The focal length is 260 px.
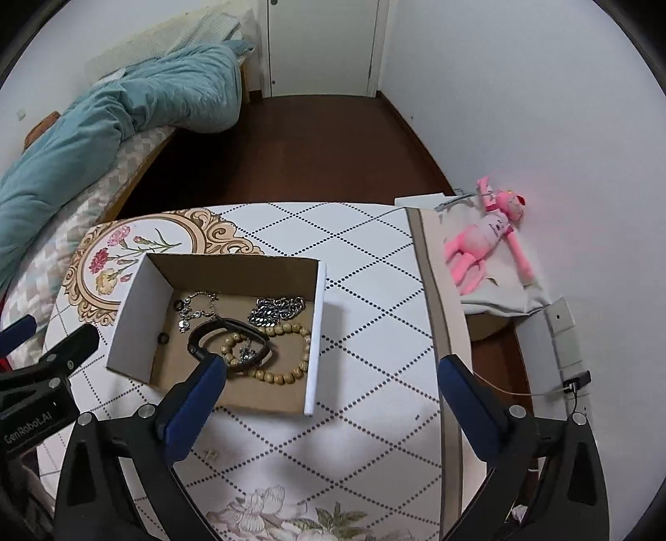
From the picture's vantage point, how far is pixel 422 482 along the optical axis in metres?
0.17

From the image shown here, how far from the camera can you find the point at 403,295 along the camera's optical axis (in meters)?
0.27

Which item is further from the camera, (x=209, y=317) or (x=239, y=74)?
(x=239, y=74)

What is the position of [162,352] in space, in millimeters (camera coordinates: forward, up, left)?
(221, -73, 176)

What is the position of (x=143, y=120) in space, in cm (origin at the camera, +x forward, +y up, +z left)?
(45.5, 44.3, 51.2)

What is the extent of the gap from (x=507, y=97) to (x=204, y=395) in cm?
93.3

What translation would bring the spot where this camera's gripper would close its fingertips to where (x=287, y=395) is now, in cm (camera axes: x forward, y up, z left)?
(8.3, -6.4, 4.0)

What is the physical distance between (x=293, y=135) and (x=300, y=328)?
53.30 inches

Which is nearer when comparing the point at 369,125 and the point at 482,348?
the point at 482,348

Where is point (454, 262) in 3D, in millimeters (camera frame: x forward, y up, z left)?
(626, 54, -326)

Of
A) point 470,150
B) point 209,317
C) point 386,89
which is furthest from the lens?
point 386,89

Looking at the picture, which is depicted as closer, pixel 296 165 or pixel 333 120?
pixel 296 165

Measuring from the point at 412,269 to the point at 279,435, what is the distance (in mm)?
227

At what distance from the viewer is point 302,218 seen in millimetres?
322

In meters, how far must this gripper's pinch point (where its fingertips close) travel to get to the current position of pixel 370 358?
0.12

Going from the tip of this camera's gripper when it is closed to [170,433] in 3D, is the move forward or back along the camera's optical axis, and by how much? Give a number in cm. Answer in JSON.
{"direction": "back", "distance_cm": 7.4}

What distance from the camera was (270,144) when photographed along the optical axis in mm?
1210

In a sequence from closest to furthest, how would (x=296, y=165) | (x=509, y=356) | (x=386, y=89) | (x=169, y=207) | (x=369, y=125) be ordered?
1. (x=509, y=356)
2. (x=169, y=207)
3. (x=296, y=165)
4. (x=369, y=125)
5. (x=386, y=89)

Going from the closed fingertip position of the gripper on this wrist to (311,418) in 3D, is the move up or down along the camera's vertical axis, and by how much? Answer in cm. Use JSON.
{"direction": "down", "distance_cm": 8.3}

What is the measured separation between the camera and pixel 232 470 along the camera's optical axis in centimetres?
17.2

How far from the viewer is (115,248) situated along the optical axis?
0.29 metres

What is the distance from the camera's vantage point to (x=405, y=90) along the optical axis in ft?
3.96

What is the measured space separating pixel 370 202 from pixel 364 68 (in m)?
1.42

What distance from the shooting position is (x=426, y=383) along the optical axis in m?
0.23

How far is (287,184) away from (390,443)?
1035 mm

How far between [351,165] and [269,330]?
1086mm

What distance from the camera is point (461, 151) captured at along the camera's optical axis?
0.83 metres
